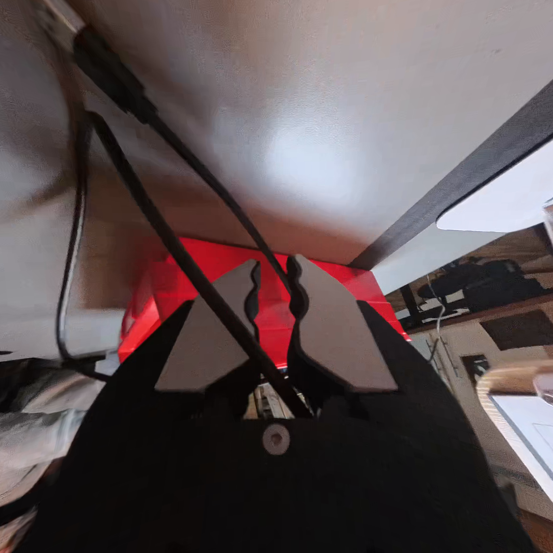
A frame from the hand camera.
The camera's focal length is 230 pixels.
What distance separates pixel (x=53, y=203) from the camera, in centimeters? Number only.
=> 13.0
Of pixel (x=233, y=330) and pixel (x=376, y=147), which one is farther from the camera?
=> pixel (x=376, y=147)
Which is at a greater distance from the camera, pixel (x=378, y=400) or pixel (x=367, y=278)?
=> pixel (x=367, y=278)
